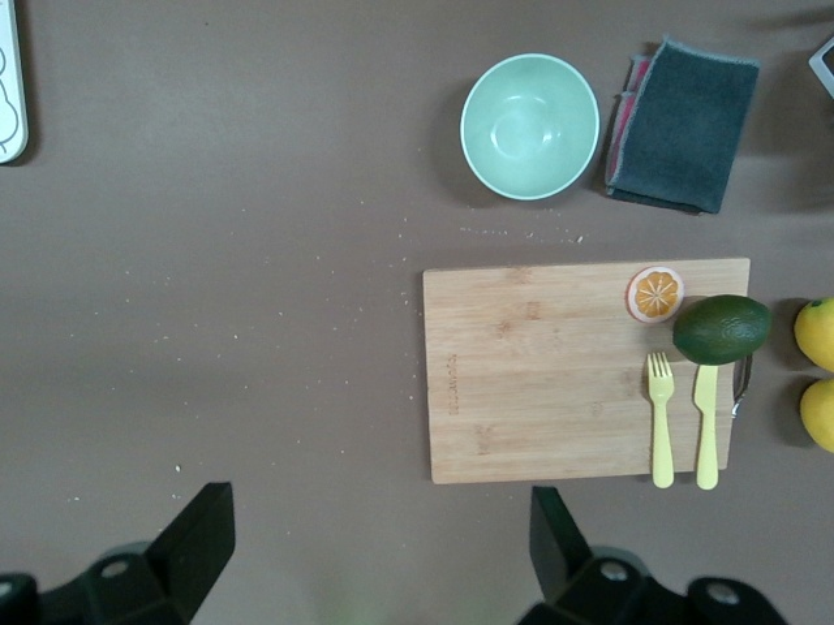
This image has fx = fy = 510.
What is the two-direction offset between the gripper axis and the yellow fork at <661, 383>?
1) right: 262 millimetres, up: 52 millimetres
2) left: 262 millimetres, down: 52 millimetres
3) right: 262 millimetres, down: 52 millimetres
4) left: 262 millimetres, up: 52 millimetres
3) right: 262 millimetres, down: 52 millimetres
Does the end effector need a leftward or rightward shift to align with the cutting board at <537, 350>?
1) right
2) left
1) right
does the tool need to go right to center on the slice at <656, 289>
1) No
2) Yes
2) Yes
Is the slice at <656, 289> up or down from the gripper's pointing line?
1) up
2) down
1) up
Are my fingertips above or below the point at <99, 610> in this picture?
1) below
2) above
2) above
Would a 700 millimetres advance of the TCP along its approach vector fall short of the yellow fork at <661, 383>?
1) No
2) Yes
1) No
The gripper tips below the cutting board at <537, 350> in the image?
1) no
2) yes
2) yes
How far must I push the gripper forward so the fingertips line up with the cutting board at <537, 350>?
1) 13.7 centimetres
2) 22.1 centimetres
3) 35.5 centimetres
3) 35.5 centimetres
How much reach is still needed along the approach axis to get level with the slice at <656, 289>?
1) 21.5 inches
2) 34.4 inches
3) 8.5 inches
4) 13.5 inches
4) 13.5 inches
